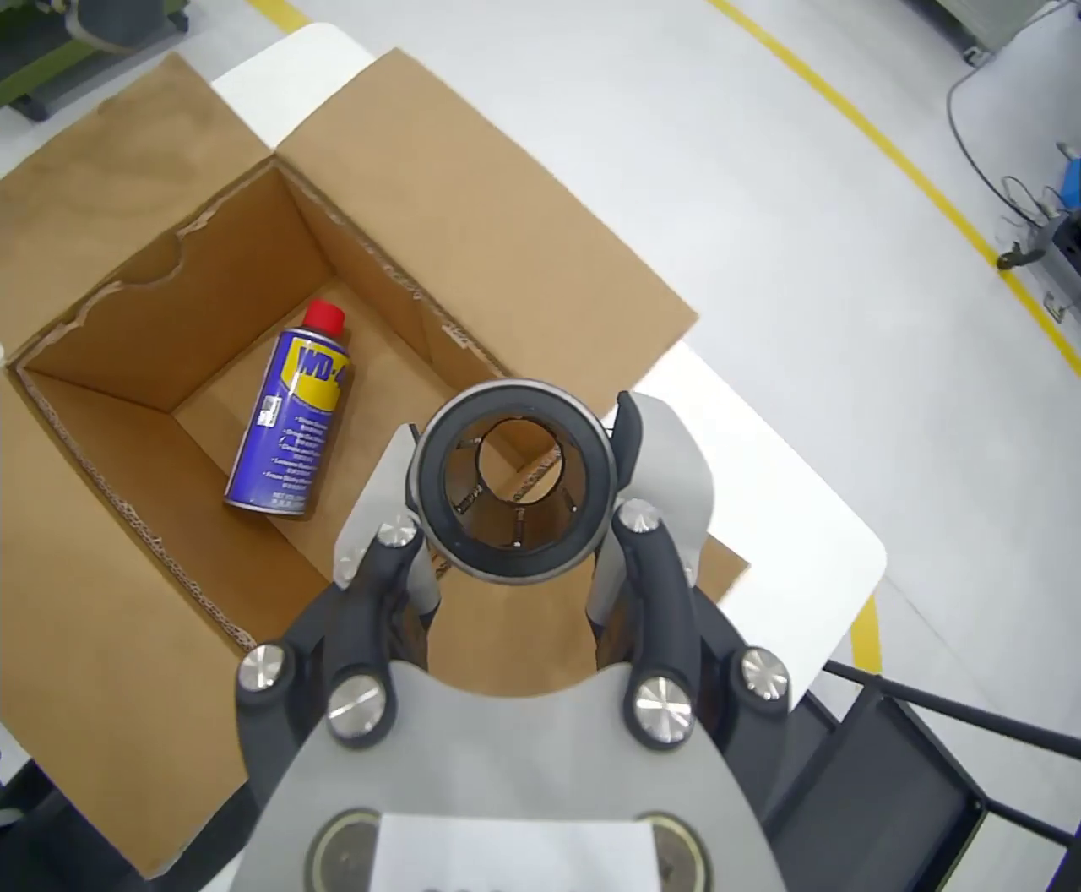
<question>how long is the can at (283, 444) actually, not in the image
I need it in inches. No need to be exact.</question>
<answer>around 8 in</answer>
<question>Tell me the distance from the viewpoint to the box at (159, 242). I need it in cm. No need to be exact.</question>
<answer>around 26 cm</answer>
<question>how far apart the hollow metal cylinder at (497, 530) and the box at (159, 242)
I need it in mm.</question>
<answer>around 327 mm</answer>
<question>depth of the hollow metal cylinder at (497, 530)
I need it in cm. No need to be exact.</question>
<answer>around 11 cm</answer>
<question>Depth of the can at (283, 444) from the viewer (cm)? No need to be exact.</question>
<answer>around 34 cm</answer>
